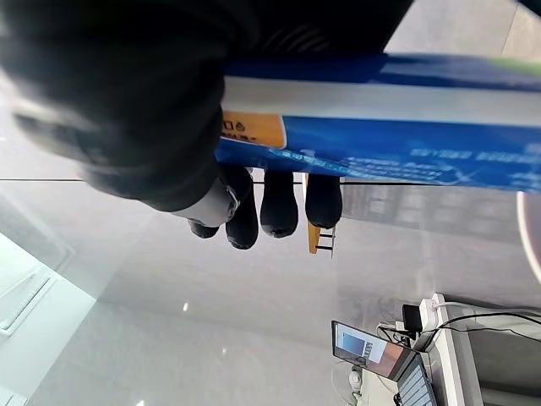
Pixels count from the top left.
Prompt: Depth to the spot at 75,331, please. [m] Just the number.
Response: 1.719

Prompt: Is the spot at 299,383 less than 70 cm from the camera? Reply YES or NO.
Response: NO

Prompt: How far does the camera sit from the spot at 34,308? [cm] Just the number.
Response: 185.1

